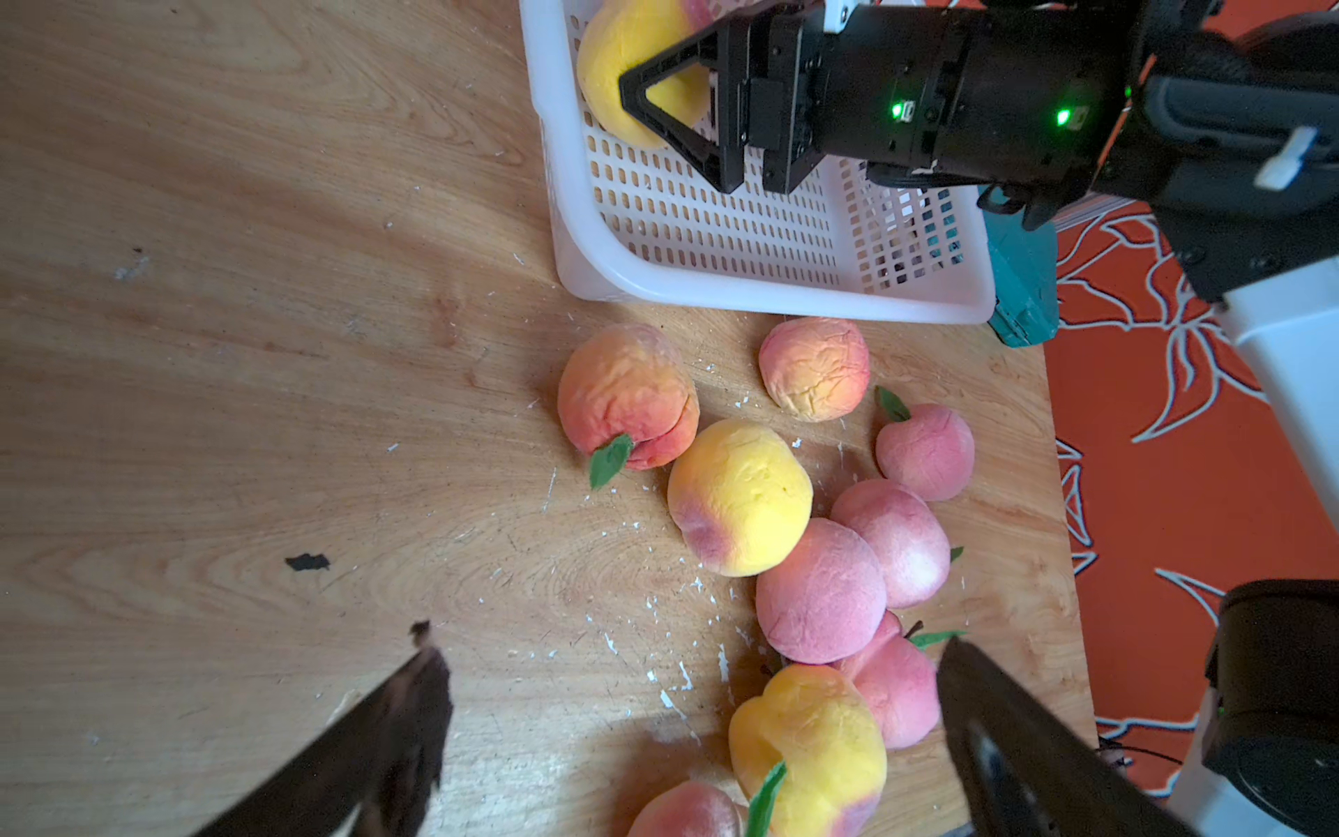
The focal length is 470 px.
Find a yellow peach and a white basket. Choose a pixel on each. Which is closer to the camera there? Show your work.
Yellow peach: at (741, 492), depth ≈ 23.3 cm
White basket: at (853, 248), depth ≈ 42.2 cm
Comparison: 23.3 < 42.2
Closer to the camera: yellow peach
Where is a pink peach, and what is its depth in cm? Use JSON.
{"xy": [876, 507], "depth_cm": 31.2}
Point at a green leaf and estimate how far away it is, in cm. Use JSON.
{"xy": [611, 457], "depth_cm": 22.8}
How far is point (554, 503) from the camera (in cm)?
24.5
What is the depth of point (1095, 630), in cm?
65.3
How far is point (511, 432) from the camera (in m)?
0.239
